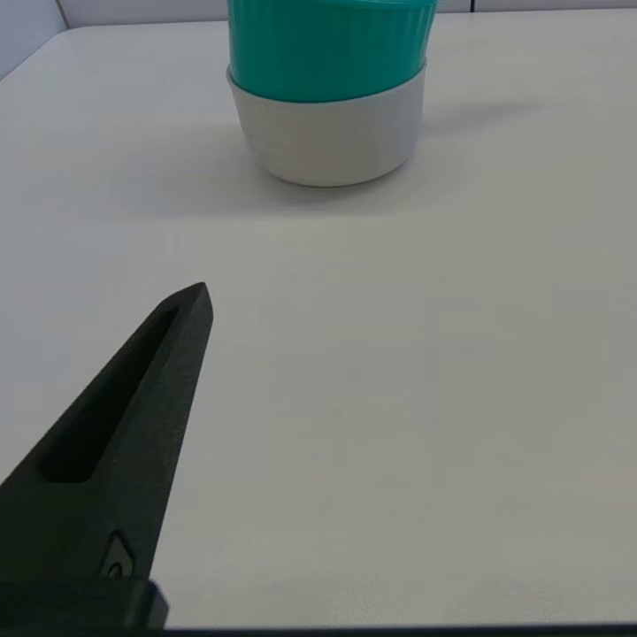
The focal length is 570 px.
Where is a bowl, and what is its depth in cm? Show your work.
Pixel: (326, 136)
Edge pixels: (241, 126), (419, 125)
Span in pixels = sqrt((419 - 241)**2 + (126 - 125)**2) = 178 px
Physical span ~ 10.5 cm
Distance = focal length * physical span / span in pixels = 570 * 10.5 / 178 = 33.6 cm
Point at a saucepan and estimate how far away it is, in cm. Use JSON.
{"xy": [328, 48], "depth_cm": 27.7}
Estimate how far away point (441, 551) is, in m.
0.185
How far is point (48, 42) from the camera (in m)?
0.558
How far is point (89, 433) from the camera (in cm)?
8.1
